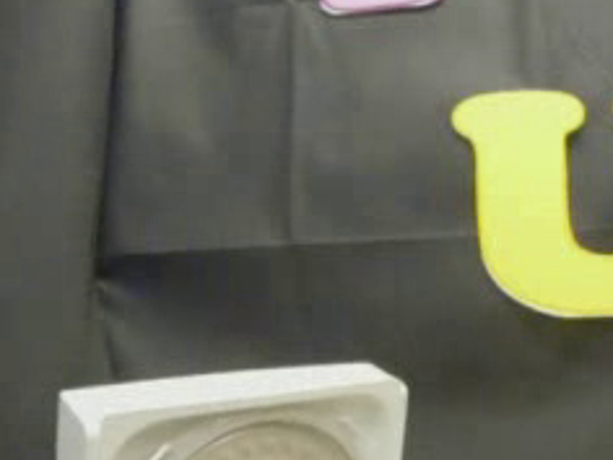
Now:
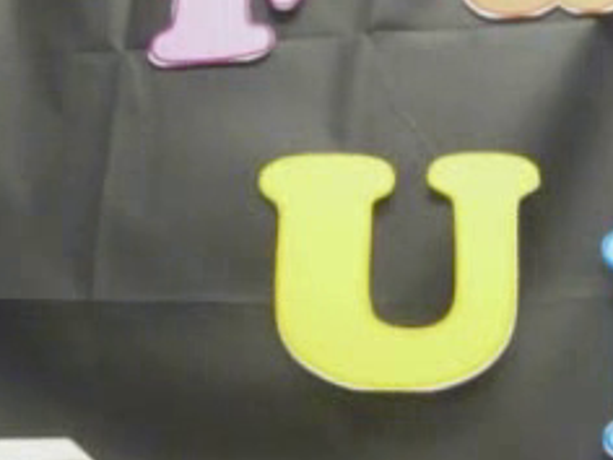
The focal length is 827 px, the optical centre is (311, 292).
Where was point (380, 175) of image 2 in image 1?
[570, 109]
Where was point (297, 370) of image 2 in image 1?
[505, 301]
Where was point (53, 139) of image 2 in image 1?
[232, 90]
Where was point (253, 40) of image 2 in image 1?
out of view
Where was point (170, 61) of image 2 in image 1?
[344, 8]
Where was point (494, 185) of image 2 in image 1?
out of view
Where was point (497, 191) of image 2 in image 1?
out of view
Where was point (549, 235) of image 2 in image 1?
out of view
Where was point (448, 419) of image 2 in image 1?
out of view
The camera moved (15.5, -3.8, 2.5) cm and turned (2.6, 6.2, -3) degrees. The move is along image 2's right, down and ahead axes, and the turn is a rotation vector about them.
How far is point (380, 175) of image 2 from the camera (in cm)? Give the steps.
Same point in image 1: (570, 109)
Lens distortion: too large to triangulate
Estimated depth ≈ 106.2 cm
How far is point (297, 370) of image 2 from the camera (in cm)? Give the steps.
Same point in image 1: (505, 301)
Lens distortion: too large to triangulate
Estimated depth ≈ 103.6 cm
